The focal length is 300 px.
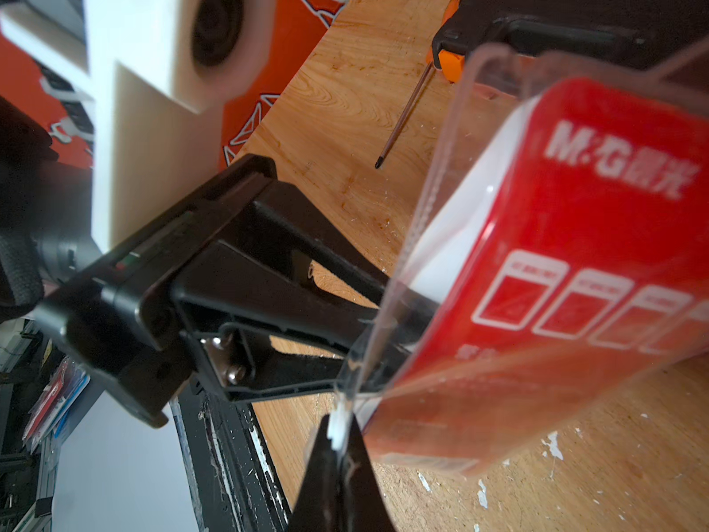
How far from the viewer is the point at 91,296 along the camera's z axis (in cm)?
8.0

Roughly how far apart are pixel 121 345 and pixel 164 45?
81 millimetres

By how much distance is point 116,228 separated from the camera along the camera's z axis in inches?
3.49

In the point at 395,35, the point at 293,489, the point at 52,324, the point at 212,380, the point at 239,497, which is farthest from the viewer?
the point at 395,35

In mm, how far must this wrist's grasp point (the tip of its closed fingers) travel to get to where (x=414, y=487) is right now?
219

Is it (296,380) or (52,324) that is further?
(296,380)

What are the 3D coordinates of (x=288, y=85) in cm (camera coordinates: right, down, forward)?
(-14.0, -35.4, 61.1)

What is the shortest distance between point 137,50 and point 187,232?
5.4cm

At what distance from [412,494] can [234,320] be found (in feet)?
0.820

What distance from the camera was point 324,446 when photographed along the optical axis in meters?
0.079

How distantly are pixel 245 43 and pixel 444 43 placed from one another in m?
0.352

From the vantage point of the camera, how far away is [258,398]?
0.123 meters

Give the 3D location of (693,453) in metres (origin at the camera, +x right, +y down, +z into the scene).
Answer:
(0.207, 0.107, 0.197)

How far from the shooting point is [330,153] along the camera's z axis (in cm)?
46.9

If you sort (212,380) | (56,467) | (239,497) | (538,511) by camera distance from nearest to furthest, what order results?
1. (212,380)
2. (538,511)
3. (239,497)
4. (56,467)

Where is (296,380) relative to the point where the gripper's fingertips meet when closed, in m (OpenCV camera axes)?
(-0.019, -0.006, 0.024)

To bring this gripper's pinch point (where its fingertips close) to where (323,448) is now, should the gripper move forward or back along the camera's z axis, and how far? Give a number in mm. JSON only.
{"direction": "back", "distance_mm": 18}

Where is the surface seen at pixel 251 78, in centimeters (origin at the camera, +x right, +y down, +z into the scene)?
(-2.7, -4.5, 7.5)

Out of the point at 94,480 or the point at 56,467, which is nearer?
the point at 94,480

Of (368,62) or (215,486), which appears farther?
(368,62)

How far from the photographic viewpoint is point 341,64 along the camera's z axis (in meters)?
0.535

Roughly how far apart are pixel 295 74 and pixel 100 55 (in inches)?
27.07

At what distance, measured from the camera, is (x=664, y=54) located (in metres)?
0.225

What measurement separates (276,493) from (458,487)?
7.90 inches

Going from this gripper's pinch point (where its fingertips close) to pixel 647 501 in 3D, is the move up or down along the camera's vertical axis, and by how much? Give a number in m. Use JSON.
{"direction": "down", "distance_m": 0.089}

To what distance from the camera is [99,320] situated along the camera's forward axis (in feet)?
0.270

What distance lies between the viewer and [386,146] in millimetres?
406
